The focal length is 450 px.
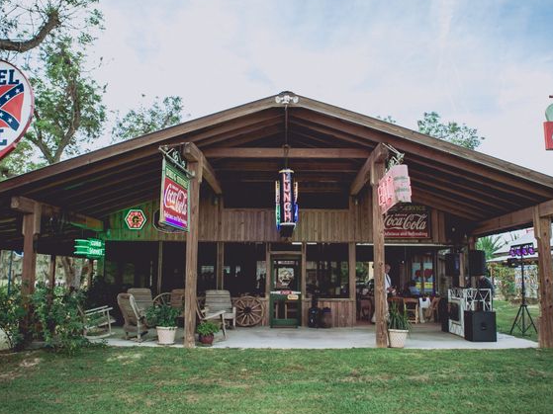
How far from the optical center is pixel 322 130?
874 centimetres

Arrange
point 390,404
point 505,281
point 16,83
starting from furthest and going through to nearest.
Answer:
point 505,281, point 16,83, point 390,404

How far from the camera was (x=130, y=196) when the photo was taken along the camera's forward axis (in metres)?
11.3

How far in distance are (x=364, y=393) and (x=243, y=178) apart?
279 inches

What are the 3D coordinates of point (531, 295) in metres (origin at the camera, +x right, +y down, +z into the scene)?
(12.71, 4.43, 22.24)

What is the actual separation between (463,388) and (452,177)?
192 inches

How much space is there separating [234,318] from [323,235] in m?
3.10

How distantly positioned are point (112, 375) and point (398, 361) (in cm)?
415

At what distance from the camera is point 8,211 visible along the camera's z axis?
939cm

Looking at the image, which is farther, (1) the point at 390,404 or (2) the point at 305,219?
(2) the point at 305,219

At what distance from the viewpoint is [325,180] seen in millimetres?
11200

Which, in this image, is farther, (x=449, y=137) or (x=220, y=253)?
(x=449, y=137)

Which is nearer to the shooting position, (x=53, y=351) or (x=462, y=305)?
(x=53, y=351)

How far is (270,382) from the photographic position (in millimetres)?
5824

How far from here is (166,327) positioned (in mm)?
8150

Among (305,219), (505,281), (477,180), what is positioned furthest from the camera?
(505,281)

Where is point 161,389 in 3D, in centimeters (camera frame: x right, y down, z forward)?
(-141, 225, 549)

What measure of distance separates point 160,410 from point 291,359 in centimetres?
269

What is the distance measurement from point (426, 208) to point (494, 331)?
4.03 meters

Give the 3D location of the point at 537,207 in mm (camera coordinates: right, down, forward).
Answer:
(4941, 18, 8440)

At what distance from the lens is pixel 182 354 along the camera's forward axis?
287 inches

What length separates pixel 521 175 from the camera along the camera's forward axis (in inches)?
306

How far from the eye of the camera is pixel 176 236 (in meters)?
11.9
